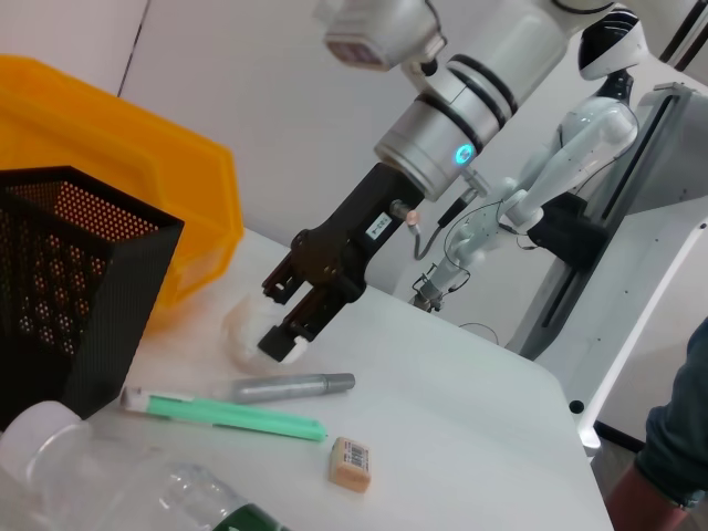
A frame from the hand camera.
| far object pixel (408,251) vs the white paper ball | Pixel (408,251). |
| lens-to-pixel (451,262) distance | 191.6 cm. |
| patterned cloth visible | No. |
